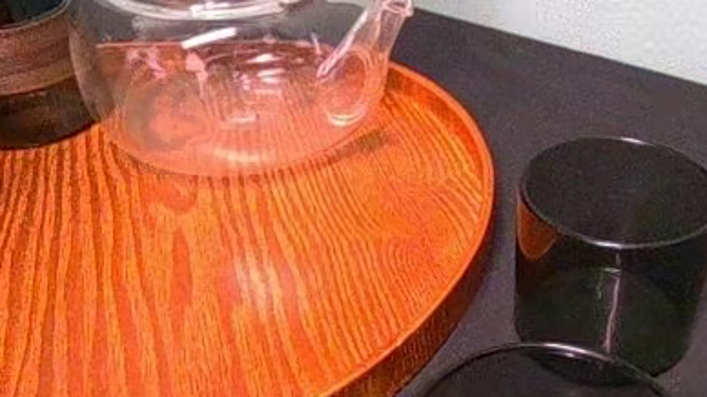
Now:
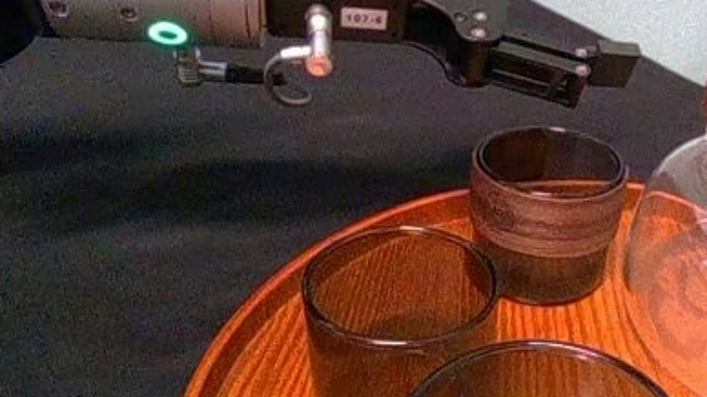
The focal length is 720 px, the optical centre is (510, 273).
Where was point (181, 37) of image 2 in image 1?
out of view
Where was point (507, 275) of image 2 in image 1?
out of view
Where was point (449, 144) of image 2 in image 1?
out of view
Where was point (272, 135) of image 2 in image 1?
out of view
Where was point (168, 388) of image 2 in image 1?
out of view
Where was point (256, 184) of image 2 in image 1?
out of view
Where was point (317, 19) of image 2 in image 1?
out of view
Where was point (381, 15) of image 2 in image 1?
out of view
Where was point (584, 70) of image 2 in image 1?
out of view
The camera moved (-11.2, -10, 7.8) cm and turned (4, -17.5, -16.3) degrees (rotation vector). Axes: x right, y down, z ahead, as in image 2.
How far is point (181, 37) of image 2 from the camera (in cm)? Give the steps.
In image 1: out of view, so can't triangulate
Depth by eye: about 28.4 cm
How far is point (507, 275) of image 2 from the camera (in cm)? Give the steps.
In image 1: out of view, so can't triangulate
Depth by eye: about 32.9 cm
